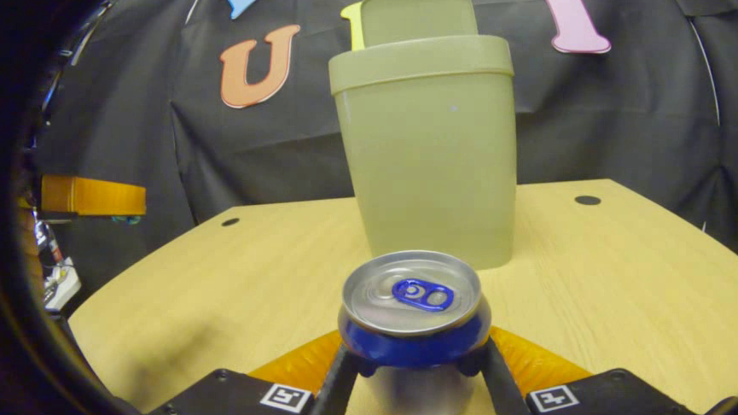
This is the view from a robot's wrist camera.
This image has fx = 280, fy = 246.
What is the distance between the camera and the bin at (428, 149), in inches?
10.3
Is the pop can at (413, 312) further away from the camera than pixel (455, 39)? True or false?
false
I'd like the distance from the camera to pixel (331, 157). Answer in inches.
29.2
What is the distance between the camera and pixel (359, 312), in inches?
3.5
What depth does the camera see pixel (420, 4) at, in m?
0.334
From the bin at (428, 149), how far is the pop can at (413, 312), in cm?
21.1
